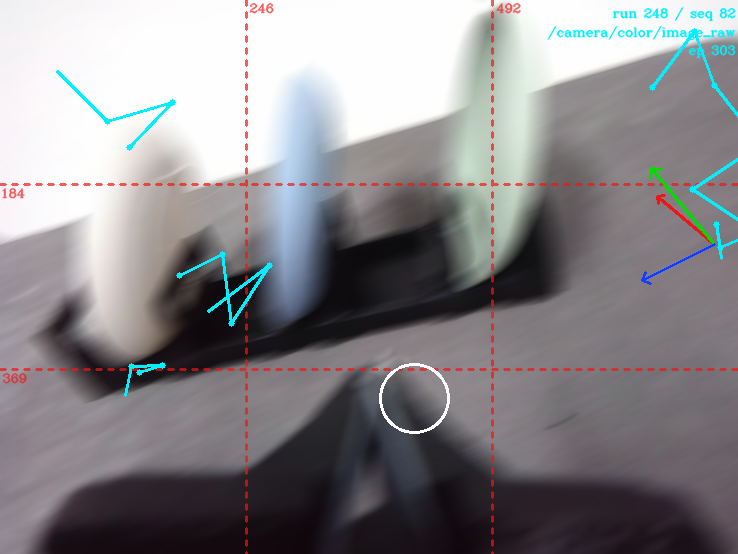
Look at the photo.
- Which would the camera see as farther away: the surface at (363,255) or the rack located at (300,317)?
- The surface at (363,255)
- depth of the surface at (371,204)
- 0.59 m
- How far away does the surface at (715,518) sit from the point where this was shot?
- 0.25 m
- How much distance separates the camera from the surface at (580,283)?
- 0.39 m
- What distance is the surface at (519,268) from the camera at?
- 0.39 m
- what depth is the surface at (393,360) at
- 0.39 m
